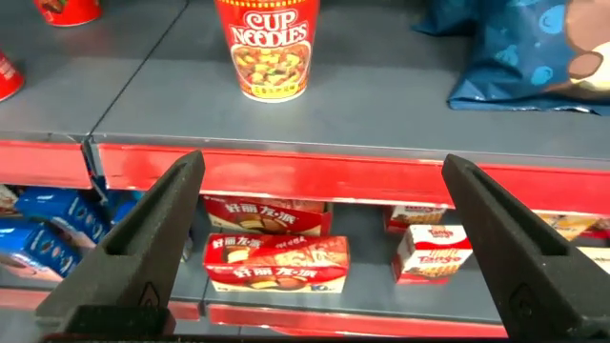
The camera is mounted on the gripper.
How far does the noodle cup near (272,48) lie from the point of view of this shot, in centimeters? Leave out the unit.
25.8
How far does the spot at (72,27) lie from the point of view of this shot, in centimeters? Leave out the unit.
38.7
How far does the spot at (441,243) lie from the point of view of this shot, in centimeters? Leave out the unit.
51.5
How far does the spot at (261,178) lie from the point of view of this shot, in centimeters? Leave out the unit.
27.2
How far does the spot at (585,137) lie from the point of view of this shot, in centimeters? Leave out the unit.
27.2
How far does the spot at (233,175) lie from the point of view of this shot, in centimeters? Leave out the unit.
27.2
